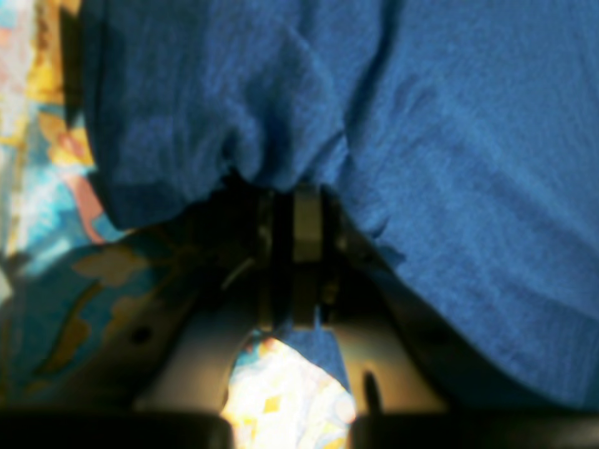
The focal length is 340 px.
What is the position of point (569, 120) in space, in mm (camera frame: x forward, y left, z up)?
(302, -242, 93)

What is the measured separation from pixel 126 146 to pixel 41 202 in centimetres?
2.7

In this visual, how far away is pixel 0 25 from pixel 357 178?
0.400 ft

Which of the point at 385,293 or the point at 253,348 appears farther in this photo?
the point at 253,348

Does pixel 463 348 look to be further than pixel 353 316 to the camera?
No

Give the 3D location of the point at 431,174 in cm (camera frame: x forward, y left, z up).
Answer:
(18.7, -7.3, 2.7)

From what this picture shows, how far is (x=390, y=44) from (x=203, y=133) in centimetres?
11.3

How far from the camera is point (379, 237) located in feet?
0.544

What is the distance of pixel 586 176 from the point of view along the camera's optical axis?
0.332 meters

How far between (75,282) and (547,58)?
1.145 ft

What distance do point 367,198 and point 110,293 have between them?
0.104m

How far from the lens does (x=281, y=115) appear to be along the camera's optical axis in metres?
0.118

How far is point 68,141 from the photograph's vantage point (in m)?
0.093

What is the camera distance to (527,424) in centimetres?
4.0

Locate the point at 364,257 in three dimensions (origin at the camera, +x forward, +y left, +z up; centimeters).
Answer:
(8.9, -1.7, -0.9)

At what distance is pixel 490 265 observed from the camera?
0.230 metres

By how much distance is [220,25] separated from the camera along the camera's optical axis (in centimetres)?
10.8

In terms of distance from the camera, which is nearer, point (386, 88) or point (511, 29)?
point (386, 88)

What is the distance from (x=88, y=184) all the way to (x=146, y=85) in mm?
33

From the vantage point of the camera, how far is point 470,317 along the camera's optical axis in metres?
0.217

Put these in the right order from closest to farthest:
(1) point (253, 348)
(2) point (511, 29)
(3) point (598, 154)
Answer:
(1) point (253, 348) < (2) point (511, 29) < (3) point (598, 154)

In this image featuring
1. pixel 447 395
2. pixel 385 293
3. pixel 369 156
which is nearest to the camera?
pixel 447 395

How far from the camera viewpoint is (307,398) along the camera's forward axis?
0.140 m
